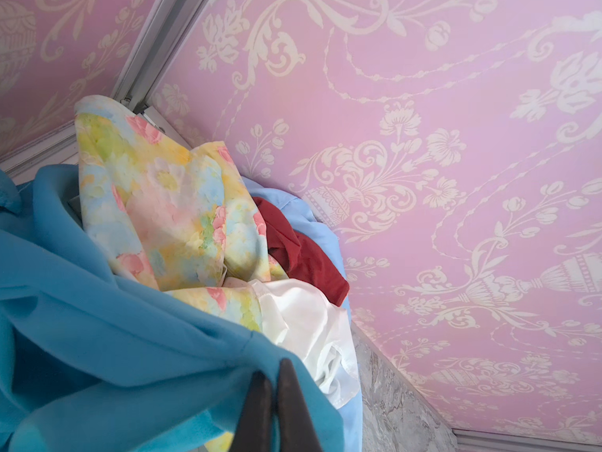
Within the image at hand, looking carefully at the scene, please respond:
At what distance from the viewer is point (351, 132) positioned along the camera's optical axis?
37.0cm

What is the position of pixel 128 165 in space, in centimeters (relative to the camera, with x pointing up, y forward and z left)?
(4.9, 21.6, 15.0)

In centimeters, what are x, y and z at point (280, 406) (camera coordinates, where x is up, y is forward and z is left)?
(-4.5, 7.1, 0.6)

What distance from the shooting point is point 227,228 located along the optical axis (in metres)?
0.295

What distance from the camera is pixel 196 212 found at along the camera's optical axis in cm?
26.2

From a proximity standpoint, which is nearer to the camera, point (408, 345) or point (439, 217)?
point (439, 217)

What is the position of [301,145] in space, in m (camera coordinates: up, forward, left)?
(0.113, 0.398, 0.001)

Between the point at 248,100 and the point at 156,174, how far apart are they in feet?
0.630

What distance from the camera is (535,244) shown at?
414mm

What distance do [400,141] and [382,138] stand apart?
23mm

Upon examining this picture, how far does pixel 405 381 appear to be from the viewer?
0.732m

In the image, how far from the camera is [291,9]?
297 mm

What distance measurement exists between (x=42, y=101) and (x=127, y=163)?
0.471 feet

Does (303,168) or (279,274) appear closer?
(279,274)

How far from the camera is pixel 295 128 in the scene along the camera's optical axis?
15.12 inches

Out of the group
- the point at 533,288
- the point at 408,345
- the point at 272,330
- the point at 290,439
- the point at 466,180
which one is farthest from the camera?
the point at 408,345

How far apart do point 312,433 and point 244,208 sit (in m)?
0.255

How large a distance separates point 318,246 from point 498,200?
0.253 metres

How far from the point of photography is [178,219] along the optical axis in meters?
0.246

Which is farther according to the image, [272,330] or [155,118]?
[155,118]

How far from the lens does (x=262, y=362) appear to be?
86mm

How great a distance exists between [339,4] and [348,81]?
7.4cm

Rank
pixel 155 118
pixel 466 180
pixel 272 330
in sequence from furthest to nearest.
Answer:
pixel 155 118 > pixel 466 180 > pixel 272 330
